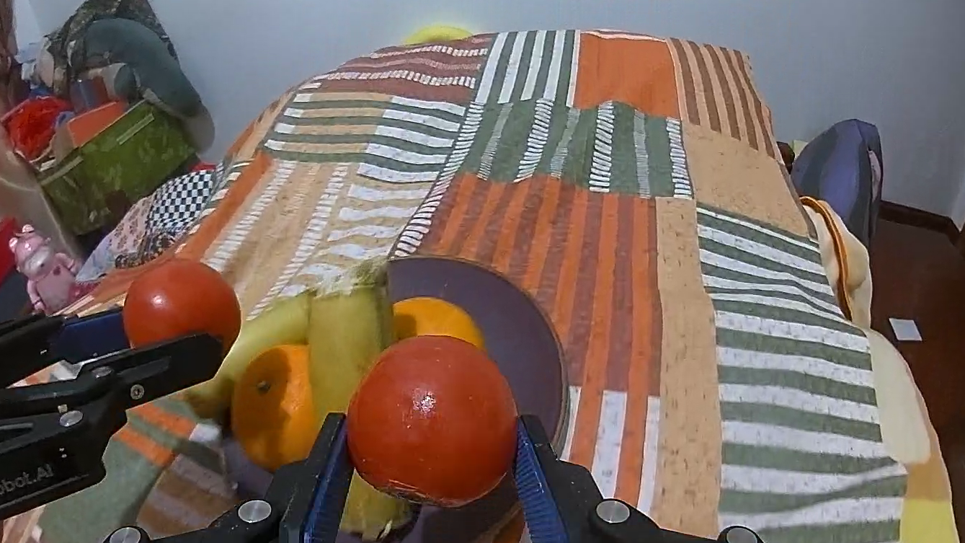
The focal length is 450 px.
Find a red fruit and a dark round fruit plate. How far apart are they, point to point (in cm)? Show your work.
Red fruit: at (432, 419), depth ~ 9.6 cm
Dark round fruit plate: at (519, 337), depth ~ 22.9 cm
Difference across the image ~ 4.8 cm
Depth difference = 22.9 - 9.6 = 13.3 cm
Straight-line distance = sqrt(difference across the image**2 + depth difference**2) = sqrt(4.8**2 + 13.3**2) = 14.1 cm
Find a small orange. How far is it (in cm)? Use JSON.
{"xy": [271, 409], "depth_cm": 19.4}
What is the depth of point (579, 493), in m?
0.08
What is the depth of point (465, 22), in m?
1.01
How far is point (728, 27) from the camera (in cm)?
78.8
